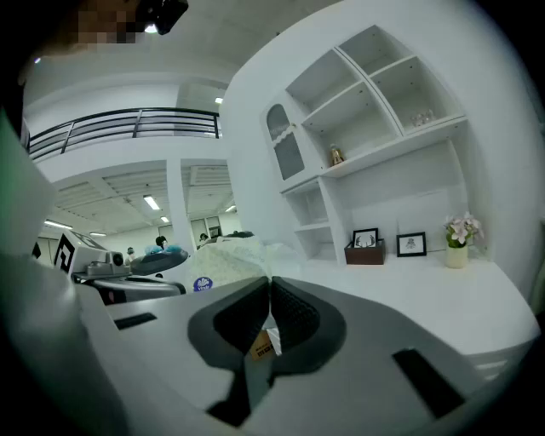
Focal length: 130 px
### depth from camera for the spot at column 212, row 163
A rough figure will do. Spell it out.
two thousand one hundred twenty-six millimetres

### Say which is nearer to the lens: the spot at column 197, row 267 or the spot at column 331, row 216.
the spot at column 197, row 267

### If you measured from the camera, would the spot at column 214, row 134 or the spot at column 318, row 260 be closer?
the spot at column 318, row 260

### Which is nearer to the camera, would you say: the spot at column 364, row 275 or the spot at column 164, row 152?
the spot at column 364, row 275

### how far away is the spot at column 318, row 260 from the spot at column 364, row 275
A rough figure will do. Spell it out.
three hundred thirty-three millimetres

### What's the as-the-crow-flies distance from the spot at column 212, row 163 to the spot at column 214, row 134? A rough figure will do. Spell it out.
eight hundred twenty-five millimetres

